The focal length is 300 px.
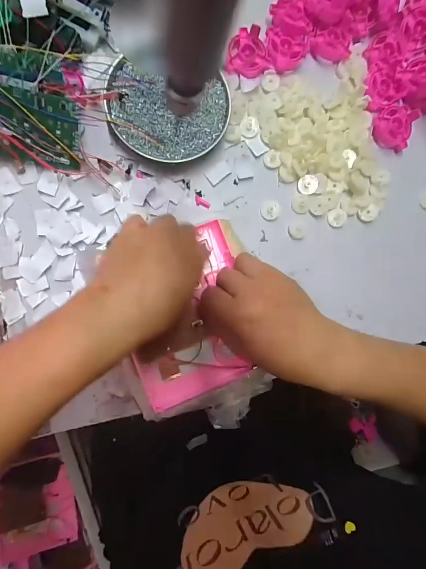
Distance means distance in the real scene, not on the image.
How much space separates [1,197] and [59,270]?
99 millimetres

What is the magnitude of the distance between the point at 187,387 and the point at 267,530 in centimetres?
13.7

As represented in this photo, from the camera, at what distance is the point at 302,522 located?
0.703 feet

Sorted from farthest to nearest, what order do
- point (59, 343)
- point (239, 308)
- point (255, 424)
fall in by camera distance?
1. point (255, 424)
2. point (239, 308)
3. point (59, 343)

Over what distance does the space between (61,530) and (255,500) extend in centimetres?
54.6

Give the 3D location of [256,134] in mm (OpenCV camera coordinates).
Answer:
(53, -182, 370)

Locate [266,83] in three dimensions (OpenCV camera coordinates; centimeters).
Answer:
(6.6, -24.5, 37.2)

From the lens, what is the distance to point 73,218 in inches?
13.26

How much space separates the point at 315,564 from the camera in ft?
0.648

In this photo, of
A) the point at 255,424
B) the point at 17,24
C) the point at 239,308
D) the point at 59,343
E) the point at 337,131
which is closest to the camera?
the point at 59,343

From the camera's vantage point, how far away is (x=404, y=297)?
0.398m

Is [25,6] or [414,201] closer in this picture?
[25,6]

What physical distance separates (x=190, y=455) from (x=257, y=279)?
274mm

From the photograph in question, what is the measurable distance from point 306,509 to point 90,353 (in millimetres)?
193

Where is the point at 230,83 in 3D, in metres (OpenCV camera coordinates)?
(0.020, -0.238, 0.360)

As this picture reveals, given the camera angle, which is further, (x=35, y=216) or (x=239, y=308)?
(x=35, y=216)

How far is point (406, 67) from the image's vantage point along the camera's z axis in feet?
1.240

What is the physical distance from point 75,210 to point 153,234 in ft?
0.466

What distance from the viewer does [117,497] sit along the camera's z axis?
38.4 cm

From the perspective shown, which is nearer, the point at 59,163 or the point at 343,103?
the point at 59,163

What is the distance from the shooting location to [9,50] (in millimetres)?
287

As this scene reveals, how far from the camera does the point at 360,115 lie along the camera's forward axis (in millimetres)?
379

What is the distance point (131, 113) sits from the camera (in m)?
0.343
